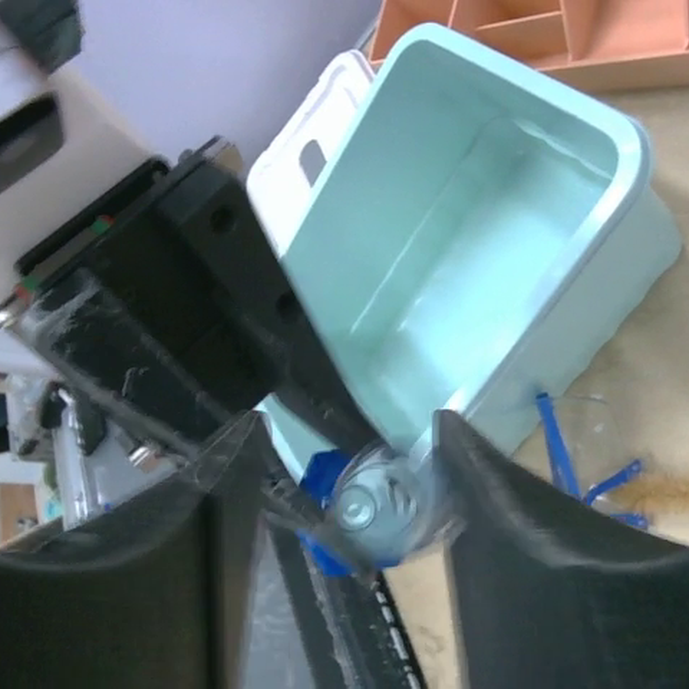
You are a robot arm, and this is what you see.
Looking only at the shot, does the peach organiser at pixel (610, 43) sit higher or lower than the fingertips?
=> The peach organiser at pixel (610, 43) is higher in the shot.
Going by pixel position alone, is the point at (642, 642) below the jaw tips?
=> Yes.
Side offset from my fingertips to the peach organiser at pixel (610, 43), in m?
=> That's 0.181 m to the right.
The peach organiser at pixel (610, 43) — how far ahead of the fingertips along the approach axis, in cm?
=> Close to 36.2 cm.
